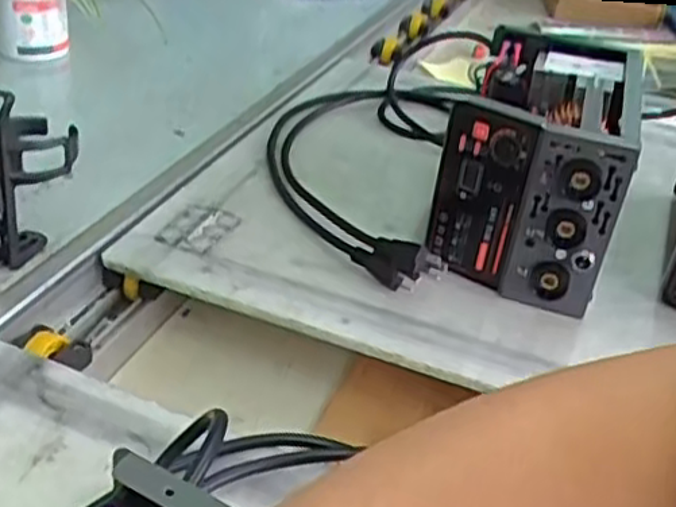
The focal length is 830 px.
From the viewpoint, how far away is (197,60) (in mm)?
1042

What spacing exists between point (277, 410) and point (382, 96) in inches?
18.20

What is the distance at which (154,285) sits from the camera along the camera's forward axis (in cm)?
69.5

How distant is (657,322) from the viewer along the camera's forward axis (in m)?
0.729

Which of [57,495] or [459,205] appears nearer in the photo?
[57,495]

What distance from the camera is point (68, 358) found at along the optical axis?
0.613 meters

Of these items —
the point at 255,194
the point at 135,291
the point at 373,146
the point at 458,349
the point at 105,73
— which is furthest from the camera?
the point at 105,73

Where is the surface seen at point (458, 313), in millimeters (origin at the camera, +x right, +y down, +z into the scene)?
(98, 49, 684)

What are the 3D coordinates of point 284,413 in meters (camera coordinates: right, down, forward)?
(-0.046, 0.135, 0.700)

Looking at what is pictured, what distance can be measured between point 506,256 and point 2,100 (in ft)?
1.364

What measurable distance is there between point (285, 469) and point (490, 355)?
8.24 inches

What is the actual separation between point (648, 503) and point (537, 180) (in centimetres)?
43.9

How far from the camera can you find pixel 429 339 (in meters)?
0.653

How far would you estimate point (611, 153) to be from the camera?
24.47 inches

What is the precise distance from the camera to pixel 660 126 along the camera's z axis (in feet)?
3.588

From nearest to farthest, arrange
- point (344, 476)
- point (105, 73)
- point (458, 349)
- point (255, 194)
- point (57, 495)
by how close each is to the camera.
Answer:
1. point (344, 476)
2. point (57, 495)
3. point (458, 349)
4. point (255, 194)
5. point (105, 73)

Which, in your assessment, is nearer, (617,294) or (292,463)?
(292,463)

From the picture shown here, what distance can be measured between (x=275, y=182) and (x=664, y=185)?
0.454 m

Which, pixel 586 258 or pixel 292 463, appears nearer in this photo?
pixel 292 463

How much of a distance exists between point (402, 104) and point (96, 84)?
15.15 inches

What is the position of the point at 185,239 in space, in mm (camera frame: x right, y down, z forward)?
(-135, -13, 729)

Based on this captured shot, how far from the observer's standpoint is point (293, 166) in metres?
0.841

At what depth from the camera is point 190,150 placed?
2.805 ft
